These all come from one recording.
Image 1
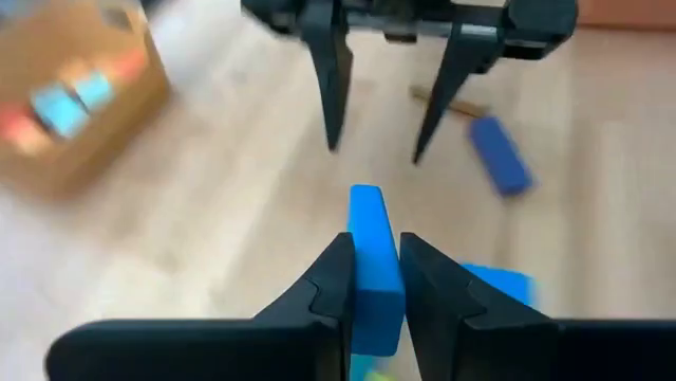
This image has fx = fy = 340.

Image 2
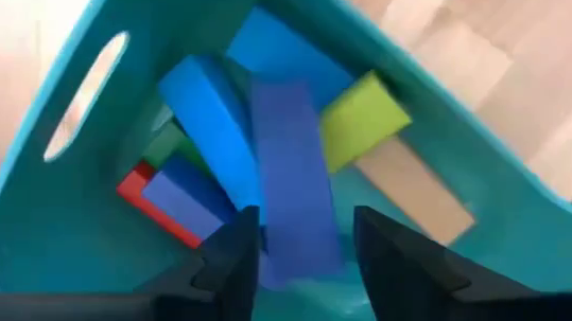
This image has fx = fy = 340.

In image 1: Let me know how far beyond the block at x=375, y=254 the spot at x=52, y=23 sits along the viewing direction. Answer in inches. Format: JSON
{"value_in": 10.3}

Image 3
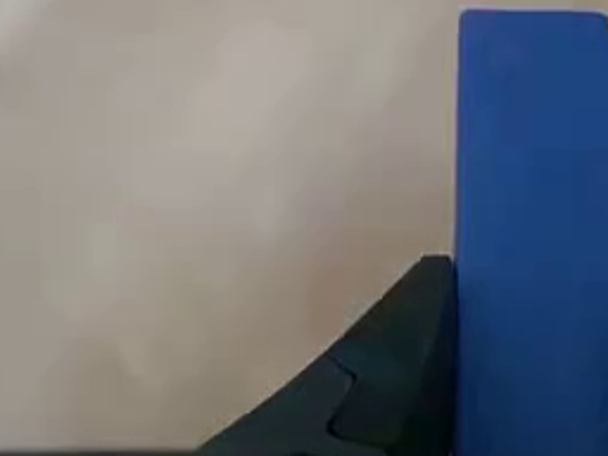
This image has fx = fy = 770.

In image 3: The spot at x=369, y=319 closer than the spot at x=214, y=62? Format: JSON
{"value": true}

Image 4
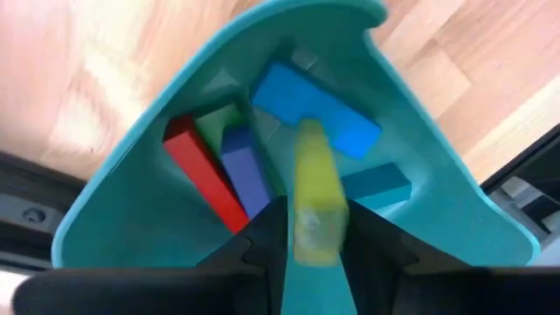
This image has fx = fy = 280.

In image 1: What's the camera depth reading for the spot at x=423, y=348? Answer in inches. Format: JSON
{"value_in": 3.1}

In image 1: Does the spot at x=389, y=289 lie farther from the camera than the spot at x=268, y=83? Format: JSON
{"value": false}

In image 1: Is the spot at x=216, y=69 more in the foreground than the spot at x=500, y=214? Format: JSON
{"value": false}

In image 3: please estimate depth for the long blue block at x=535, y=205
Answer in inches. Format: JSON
{"value_in": 4.0}

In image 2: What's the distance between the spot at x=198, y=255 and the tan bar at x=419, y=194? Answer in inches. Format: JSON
{"value_in": 5.8}

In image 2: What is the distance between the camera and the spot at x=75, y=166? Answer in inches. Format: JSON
{"value_in": 5.0}

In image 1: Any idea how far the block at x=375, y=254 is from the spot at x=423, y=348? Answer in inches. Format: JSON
{"value_in": 1.2}

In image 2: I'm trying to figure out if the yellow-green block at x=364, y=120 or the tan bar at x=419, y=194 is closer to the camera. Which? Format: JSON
{"value": "yellow-green block"}

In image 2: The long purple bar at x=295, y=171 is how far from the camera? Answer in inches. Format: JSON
{"value_in": 4.2}

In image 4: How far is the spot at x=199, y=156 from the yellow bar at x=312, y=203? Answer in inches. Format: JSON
{"value_in": 3.1}

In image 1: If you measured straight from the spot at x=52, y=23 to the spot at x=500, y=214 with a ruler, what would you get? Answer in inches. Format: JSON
{"value_in": 19.2}

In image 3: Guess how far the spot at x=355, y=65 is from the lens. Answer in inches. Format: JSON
{"value_in": 9.0}

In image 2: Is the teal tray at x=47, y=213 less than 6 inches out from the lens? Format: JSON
{"value": true}

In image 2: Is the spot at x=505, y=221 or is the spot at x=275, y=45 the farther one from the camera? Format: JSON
{"value": "spot at x=505, y=221"}

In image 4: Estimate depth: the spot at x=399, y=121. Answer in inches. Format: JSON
{"value_in": 6.9}

